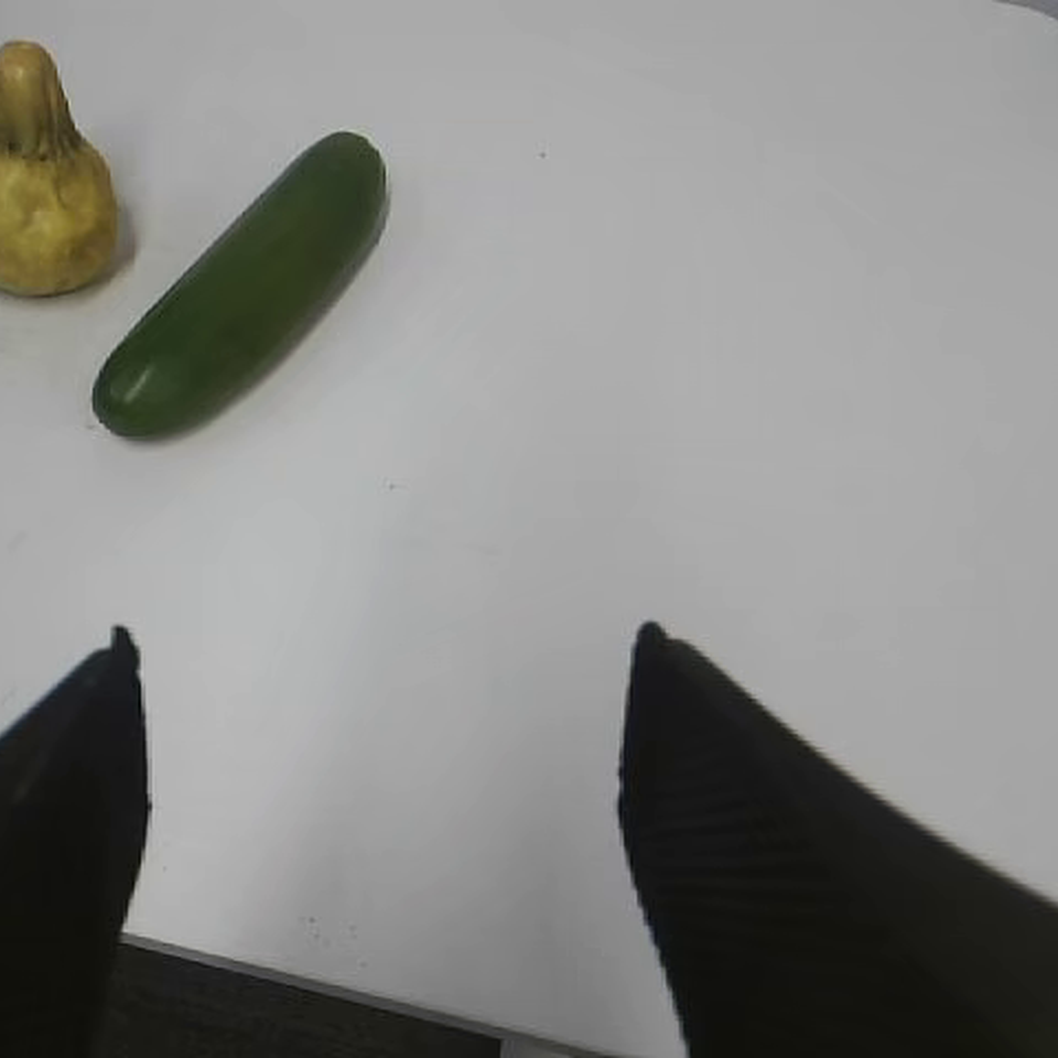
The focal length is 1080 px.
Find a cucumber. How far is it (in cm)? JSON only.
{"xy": [241, 281], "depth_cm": 40.7}
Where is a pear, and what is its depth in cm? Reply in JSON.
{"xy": [25, 177], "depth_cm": 39.7}
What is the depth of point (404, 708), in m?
0.361
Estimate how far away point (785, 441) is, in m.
0.440
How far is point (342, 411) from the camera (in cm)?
42.9
